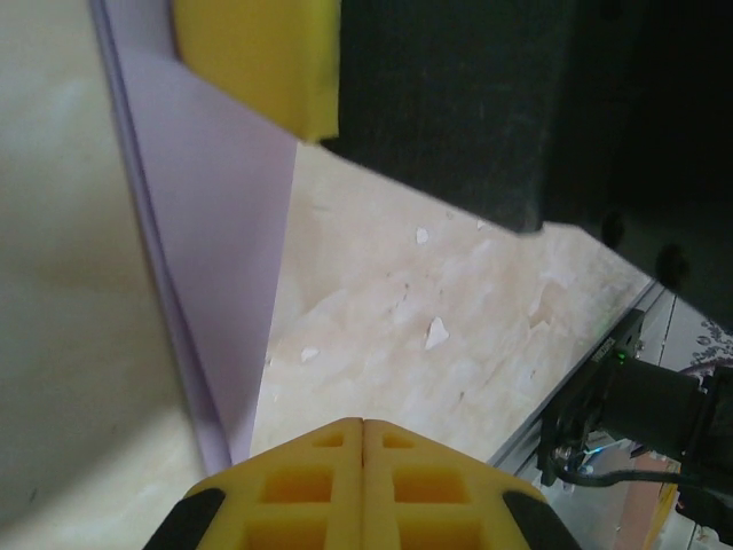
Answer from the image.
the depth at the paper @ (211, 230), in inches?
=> 3.8in
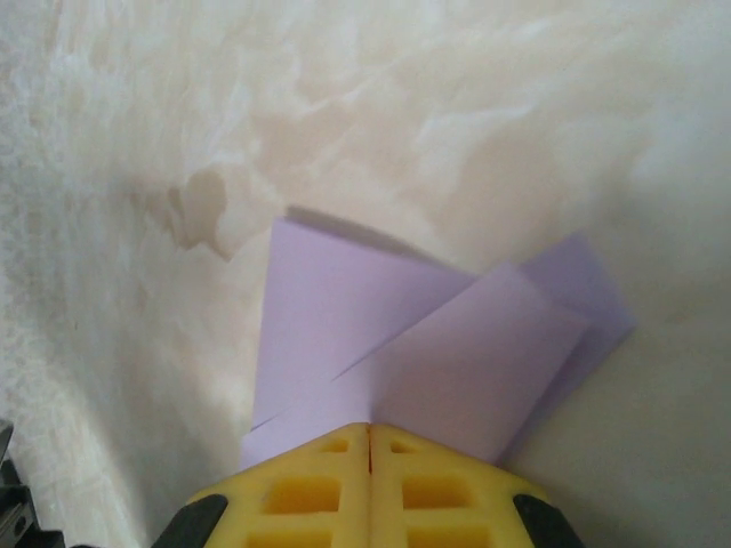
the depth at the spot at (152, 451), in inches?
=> 7.3in
